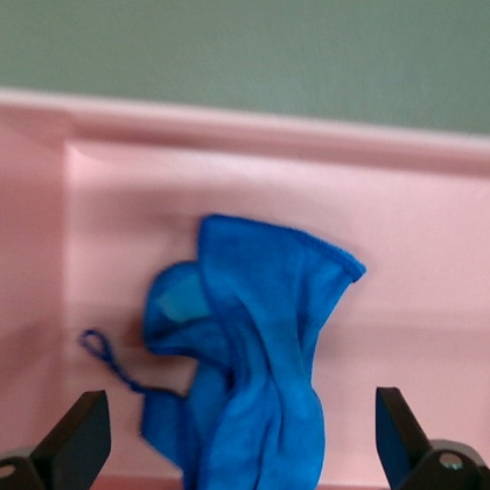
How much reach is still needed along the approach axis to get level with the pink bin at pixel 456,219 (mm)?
118 mm

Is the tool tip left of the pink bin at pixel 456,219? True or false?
true

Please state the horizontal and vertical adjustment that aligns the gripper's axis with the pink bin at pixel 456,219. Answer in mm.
right by 125 mm, then up by 54 mm

